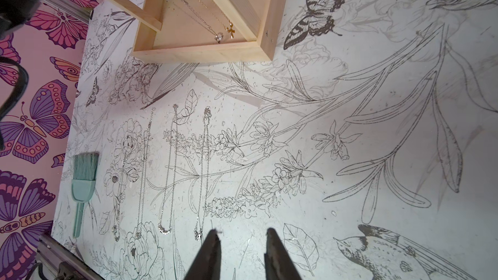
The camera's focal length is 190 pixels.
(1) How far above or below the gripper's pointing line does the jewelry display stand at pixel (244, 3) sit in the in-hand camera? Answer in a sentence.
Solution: Offset is 11.5 centimeters up.
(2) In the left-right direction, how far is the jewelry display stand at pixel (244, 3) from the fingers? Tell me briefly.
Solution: 0.2 centimeters right, more or less.
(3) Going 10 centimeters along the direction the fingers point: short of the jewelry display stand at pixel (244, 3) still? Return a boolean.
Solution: True
